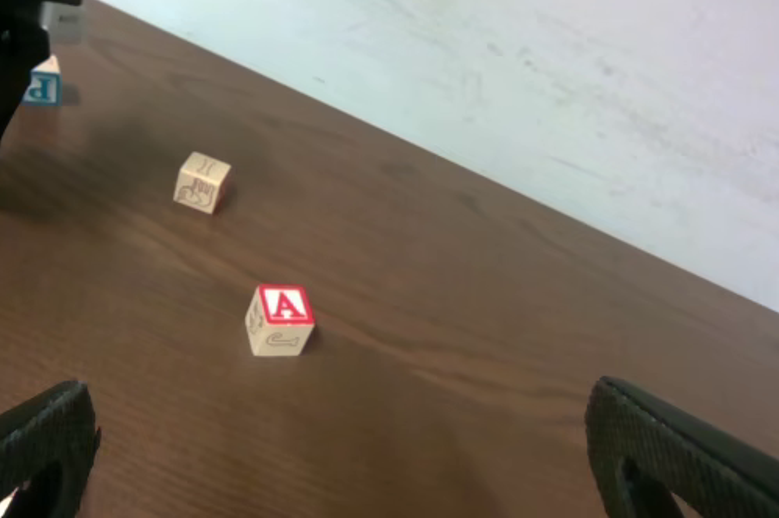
What's the range from the camera to the block at (x=280, y=312)? Tell me briefly. It's about 288 millimeters away.
In this wrist-cam shot, is the block at (x=280, y=312) on the left or the right side of the fingers? Tell me briefly. The block at (x=280, y=312)? left.
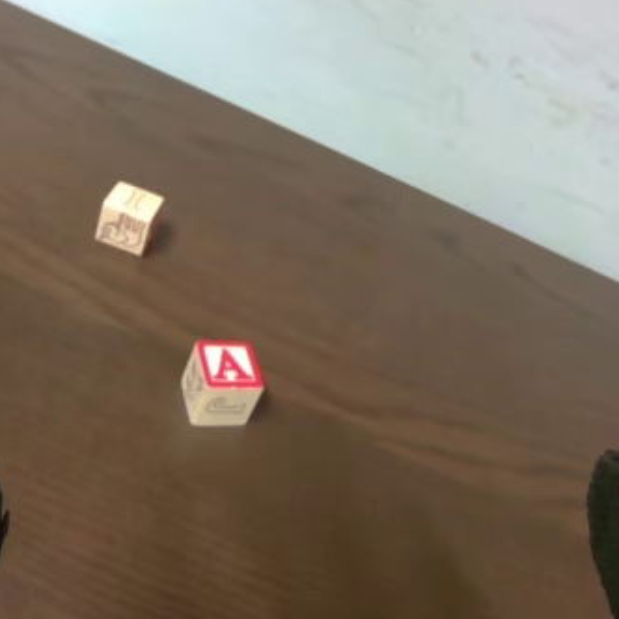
What's the range from the camera to the block at (x=222, y=373)? Tell me briefly. It's about 289 millimeters away.
In this wrist-cam shot, is the block at (x=222, y=373) on the left or the right side of the fingers? Tell me briefly. The block at (x=222, y=373)? left.
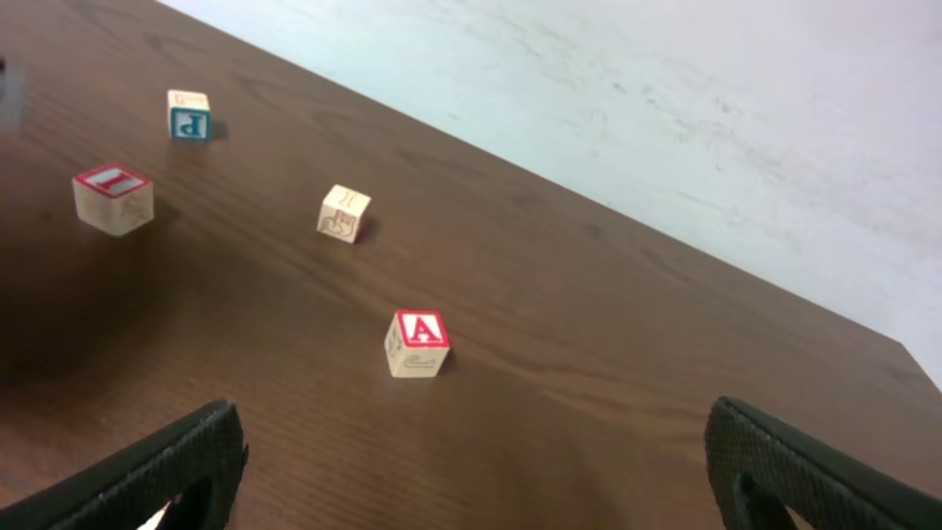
What's the range from the camera to the block at (x=112, y=190)? Tell me briefly. It's about 286 millimeters away.
In this wrist-cam shot, is the block at (x=112, y=190) on the left or the right side of the fingers? Tell me briefly. The block at (x=112, y=190)? left.
